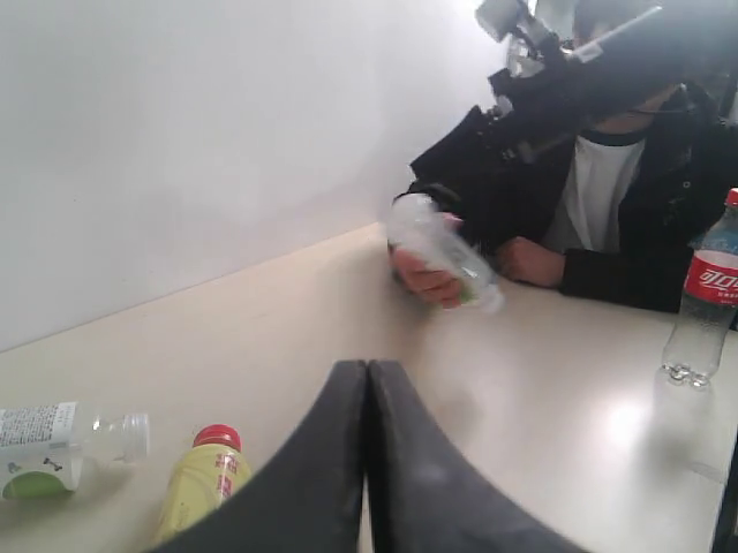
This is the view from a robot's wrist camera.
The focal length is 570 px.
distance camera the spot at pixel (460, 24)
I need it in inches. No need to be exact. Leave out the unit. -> 51
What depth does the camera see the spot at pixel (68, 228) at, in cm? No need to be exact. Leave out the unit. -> 69
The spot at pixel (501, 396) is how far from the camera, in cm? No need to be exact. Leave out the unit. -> 65
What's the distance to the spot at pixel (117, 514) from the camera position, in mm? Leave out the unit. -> 462
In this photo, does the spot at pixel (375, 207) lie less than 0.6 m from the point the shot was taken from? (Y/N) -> N
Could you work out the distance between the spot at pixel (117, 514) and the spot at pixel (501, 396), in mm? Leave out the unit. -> 402
